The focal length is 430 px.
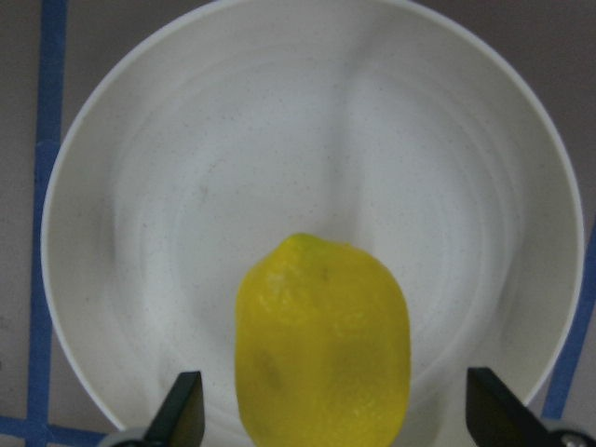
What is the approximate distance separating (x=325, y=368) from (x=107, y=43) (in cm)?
14.6

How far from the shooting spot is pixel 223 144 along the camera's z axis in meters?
0.172

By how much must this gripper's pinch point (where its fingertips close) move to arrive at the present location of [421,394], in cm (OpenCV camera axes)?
(4.1, 1.7, 2.9)

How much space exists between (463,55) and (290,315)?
0.345ft

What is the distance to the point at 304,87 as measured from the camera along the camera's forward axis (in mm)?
167

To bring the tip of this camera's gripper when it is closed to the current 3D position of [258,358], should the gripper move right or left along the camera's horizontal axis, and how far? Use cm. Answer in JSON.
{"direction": "left", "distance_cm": 2.4}

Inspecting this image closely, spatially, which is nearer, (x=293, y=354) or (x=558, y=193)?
(x=293, y=354)

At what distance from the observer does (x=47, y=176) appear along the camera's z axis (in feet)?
0.590

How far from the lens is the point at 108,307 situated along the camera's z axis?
0.177m

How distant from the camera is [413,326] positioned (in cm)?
18.7

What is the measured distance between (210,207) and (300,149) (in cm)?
4.3

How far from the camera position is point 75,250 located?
6.52 inches

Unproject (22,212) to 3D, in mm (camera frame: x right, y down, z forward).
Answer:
(-118, -5, 183)

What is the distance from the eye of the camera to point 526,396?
6.54 inches

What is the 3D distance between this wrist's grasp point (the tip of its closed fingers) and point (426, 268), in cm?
6.1

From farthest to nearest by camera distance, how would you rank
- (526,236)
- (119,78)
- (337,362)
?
(526,236), (119,78), (337,362)

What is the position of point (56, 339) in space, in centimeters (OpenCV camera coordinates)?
(-11.0, 5.2, 19.5)

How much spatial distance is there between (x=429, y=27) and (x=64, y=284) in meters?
0.160

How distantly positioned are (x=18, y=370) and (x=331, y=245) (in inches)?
6.38

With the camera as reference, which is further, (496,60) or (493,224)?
(493,224)

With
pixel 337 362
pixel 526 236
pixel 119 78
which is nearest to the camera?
pixel 337 362

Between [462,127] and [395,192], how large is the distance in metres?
0.035

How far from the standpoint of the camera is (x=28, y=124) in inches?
6.92

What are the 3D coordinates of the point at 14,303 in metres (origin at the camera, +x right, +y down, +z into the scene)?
(-0.127, 0.035, 0.191)

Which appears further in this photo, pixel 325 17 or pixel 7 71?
pixel 7 71

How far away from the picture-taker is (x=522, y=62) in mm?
168

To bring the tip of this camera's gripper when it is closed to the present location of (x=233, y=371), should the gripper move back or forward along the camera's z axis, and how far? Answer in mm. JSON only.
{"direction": "forward", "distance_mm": 32}
